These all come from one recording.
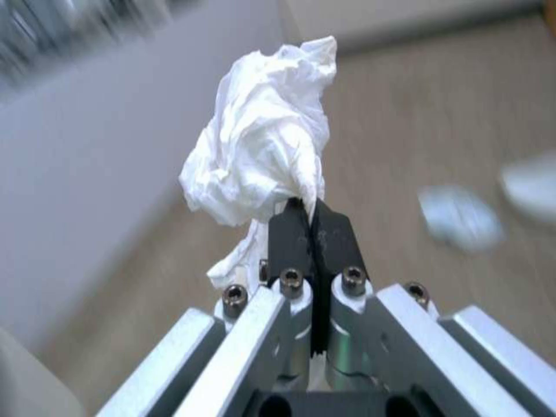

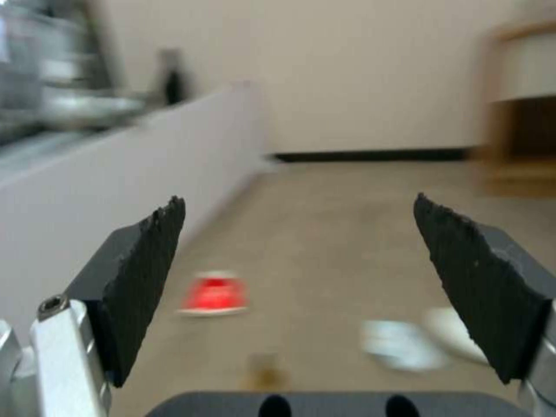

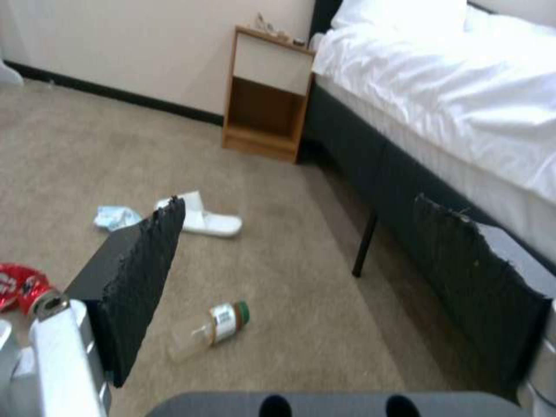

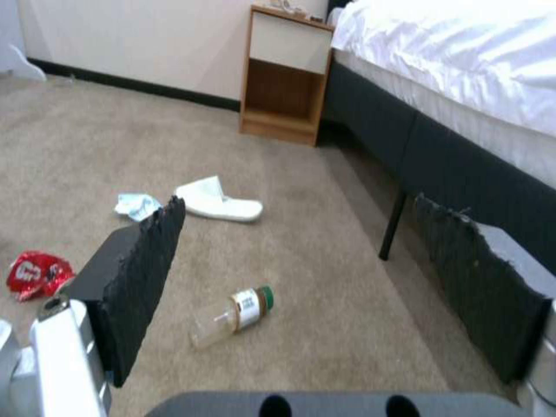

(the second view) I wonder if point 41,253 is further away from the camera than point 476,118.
No.

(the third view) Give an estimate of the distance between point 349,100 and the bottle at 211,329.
~794 mm.

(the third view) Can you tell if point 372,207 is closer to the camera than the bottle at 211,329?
No.

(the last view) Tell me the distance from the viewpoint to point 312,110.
~1516 mm.

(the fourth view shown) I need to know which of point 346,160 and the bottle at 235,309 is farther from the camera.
Point 346,160.

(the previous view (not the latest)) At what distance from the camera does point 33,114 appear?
~1186 mm.

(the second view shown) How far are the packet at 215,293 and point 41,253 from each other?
~473 mm.

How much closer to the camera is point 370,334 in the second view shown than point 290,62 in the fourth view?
649 mm.

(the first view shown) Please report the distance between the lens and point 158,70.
~933 mm.

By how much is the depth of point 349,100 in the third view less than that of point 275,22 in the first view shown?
420 mm.

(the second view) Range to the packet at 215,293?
~879 mm.

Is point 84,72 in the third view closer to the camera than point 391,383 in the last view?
No.

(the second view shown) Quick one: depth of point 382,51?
~1367 mm.

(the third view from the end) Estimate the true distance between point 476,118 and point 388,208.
~573 mm.

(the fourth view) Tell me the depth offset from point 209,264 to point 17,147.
~220 mm.

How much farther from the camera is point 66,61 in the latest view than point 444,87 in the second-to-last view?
916 mm.

